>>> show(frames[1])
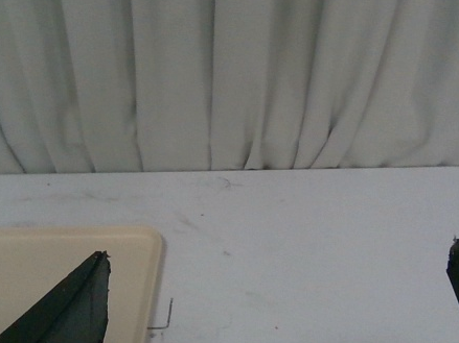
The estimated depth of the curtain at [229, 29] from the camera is 474 mm.
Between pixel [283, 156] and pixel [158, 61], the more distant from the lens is pixel [283, 156].
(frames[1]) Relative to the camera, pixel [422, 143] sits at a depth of 600 mm.
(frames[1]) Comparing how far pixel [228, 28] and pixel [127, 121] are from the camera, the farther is pixel [127, 121].
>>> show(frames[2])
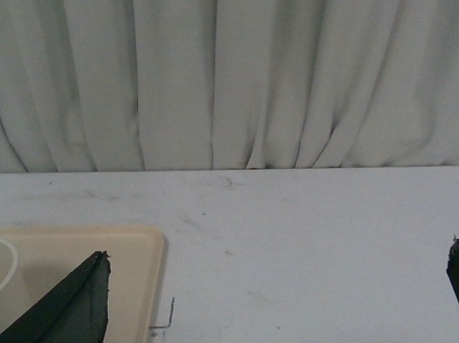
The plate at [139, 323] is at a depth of 393 mm.
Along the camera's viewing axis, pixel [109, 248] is 484 mm out.
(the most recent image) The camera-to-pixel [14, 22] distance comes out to 455 mm.
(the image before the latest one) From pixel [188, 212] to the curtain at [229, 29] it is 233 mm.
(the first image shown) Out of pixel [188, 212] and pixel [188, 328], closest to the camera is pixel [188, 328].
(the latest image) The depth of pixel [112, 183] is 602 mm.
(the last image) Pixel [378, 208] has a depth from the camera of 548 mm.
